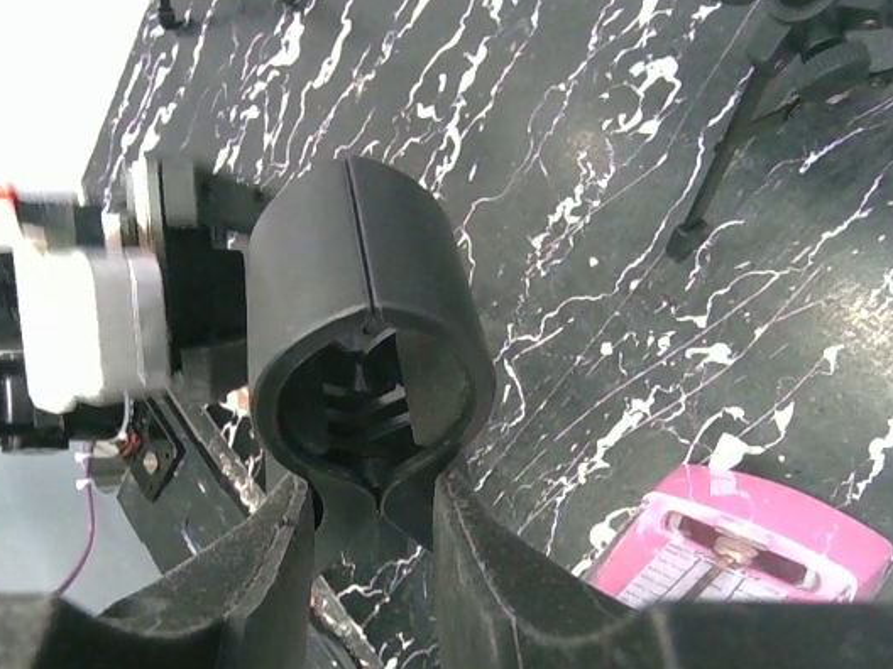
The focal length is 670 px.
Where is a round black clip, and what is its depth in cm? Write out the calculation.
Position in the image: (372, 372)
Edges: (326, 162), (401, 530)
Span in pixels = sqrt((401 - 326)**2 + (530 - 162)**2) = 376 px
Physical span ~ 7.3 cm
Distance from the camera = focal length * physical span / span in pixels = 670 * 7.3 / 376 = 13.0 cm
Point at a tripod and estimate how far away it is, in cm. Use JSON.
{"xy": [809, 21], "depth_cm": 22.1}
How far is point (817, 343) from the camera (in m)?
0.297
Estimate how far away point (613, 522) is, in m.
0.353
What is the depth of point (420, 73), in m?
0.444
